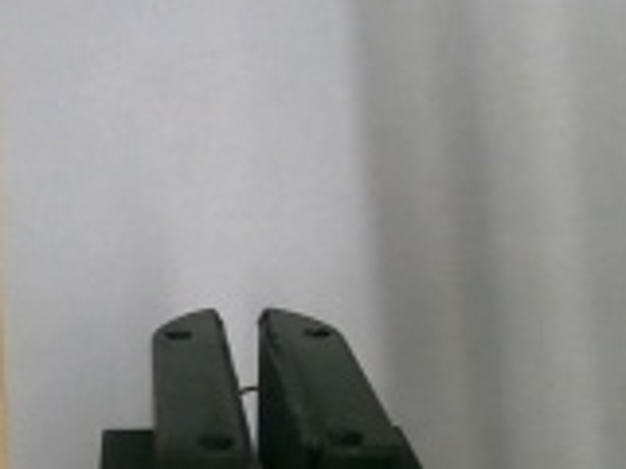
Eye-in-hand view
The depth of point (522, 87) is 14.7 cm.
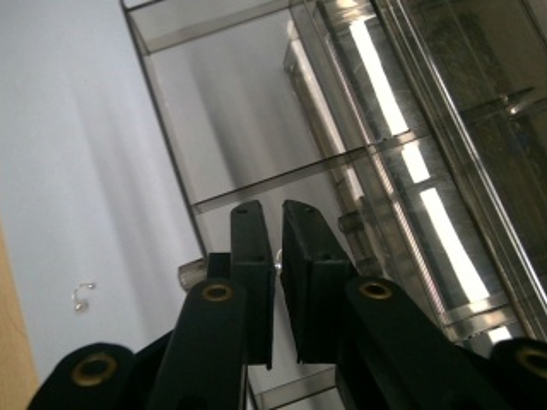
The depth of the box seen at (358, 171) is 17.8 cm.
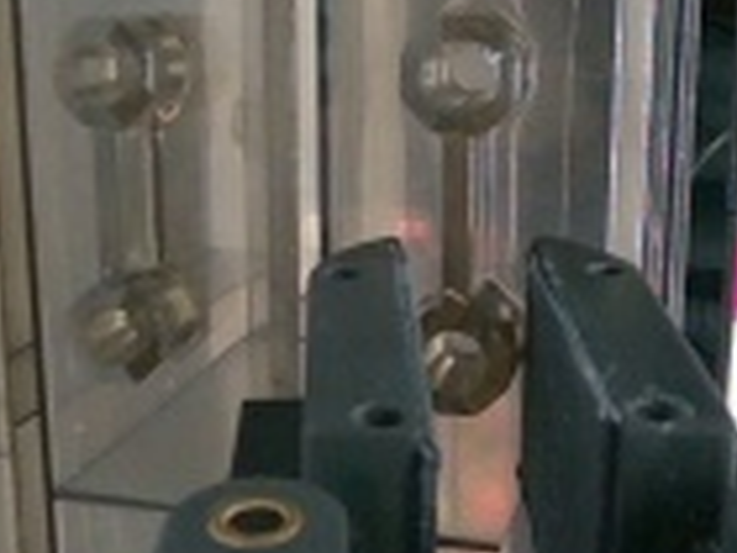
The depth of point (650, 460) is 7.6 cm.
